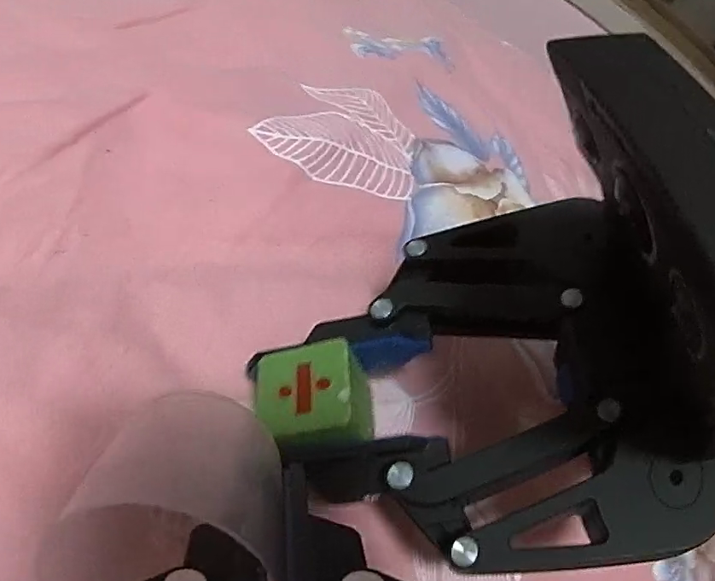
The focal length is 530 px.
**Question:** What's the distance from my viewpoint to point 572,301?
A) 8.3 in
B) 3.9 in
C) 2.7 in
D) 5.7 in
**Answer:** D

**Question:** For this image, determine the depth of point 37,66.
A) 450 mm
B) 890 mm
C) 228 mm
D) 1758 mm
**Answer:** C

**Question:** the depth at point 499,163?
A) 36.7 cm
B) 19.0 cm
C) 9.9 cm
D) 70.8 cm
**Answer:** A

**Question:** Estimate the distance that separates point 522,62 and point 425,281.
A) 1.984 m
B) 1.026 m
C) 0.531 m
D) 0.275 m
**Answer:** C

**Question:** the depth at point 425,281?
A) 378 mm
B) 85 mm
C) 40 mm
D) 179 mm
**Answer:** D

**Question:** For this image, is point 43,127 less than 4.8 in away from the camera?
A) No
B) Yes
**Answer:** A

